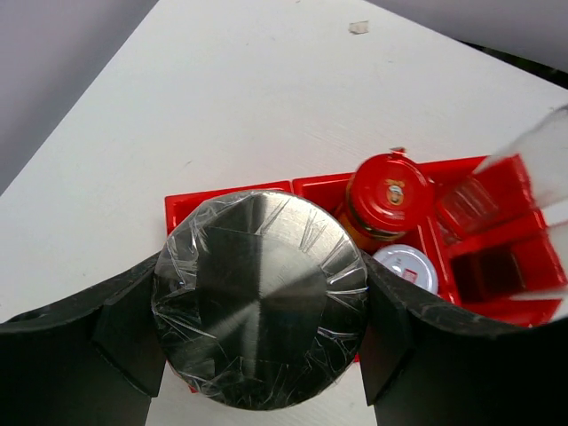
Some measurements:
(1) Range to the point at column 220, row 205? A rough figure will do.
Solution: 0.11 m.
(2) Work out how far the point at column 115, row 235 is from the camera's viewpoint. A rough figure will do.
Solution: 0.39 m.
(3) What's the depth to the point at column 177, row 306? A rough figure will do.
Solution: 0.11 m.
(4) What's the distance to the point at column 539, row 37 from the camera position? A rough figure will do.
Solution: 0.48 m.
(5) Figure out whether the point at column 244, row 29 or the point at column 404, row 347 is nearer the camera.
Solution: The point at column 404, row 347.
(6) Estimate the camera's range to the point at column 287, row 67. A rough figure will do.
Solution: 0.46 m.
